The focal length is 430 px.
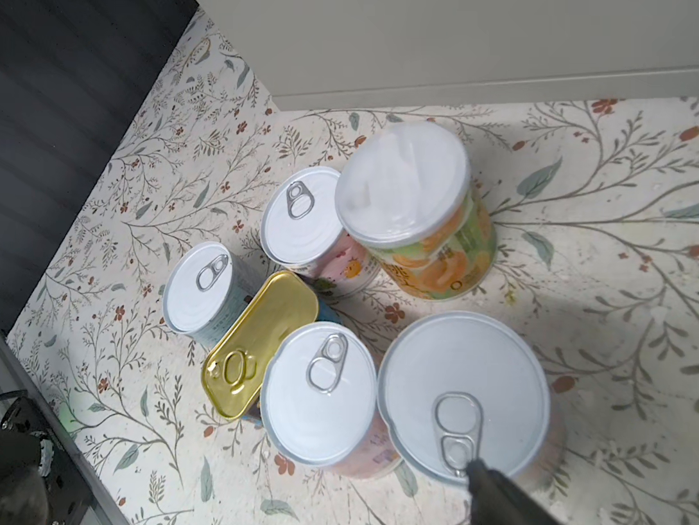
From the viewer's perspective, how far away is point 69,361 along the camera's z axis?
466 mm

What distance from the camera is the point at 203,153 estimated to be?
0.513m

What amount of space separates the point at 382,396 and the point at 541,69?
22.4cm

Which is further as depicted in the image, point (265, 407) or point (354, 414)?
point (265, 407)

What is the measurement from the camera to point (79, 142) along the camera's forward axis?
24.97 inches

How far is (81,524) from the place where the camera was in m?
0.359

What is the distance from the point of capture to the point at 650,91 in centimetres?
29.8

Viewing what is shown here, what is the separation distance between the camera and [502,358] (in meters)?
0.216

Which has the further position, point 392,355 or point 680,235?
point 680,235

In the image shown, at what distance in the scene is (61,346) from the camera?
0.486 m

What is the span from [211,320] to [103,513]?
8.29 inches

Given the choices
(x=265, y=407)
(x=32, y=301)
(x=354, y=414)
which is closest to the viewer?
(x=354, y=414)

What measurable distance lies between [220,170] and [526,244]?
0.328 metres

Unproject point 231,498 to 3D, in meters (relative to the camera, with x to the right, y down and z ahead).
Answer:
(-0.088, 0.161, 0.309)

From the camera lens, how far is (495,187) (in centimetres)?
32.3

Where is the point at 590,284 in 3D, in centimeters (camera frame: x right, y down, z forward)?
(12.9, 1.1, 27.4)

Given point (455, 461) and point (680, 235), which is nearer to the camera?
point (455, 461)

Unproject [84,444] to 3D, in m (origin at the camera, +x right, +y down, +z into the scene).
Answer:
(-0.268, 0.173, 0.397)

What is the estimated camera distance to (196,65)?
618 mm

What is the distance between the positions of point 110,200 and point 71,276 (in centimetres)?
11.6

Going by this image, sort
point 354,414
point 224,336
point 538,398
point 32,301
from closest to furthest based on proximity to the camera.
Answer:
1. point 538,398
2. point 354,414
3. point 224,336
4. point 32,301

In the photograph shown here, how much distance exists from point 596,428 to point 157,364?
1.124ft

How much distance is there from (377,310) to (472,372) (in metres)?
0.112
